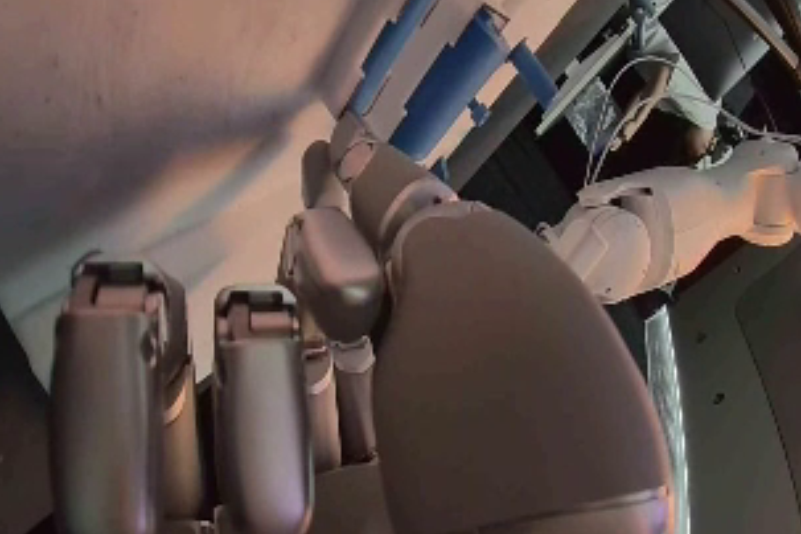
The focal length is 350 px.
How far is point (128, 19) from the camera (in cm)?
5.2
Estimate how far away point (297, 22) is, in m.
0.090
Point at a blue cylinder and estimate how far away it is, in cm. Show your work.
Location: (458, 70)
Endpoints: (430, 69), (470, 100)
Apparent size = √((470 - 430)² + (100 - 69)²) = 51 px
Physical size ≈ 1.9 cm
Depth = focal length × physical size / apparent size = 350 × 1.9 / 51 = 13.0 cm
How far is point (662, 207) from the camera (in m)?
0.326
